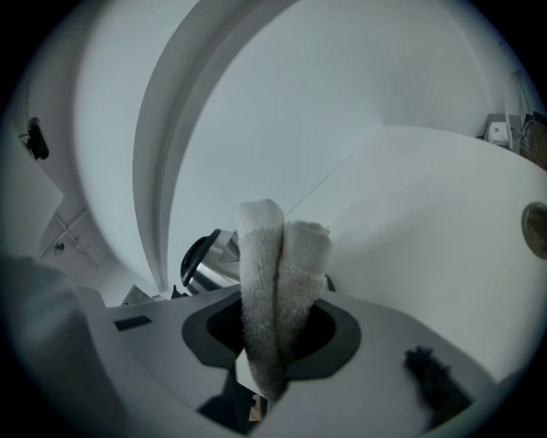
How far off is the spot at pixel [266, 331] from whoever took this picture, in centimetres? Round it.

6cm, roughly.

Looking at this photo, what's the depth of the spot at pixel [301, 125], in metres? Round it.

That's 0.36m.

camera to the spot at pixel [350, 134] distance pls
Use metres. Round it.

Close to 0.35m.

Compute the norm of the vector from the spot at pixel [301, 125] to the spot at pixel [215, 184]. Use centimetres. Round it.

Best guess: 41cm.

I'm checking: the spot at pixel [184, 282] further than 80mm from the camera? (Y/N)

Y

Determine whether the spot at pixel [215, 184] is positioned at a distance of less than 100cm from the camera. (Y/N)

Y

